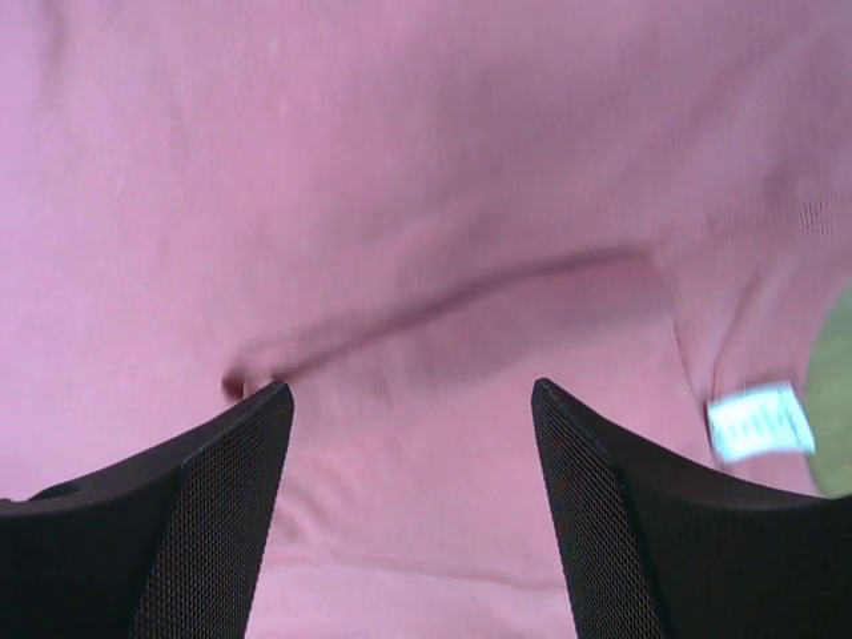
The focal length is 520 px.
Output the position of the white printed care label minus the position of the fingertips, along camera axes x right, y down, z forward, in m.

(0.135, 0.018, 0.051)

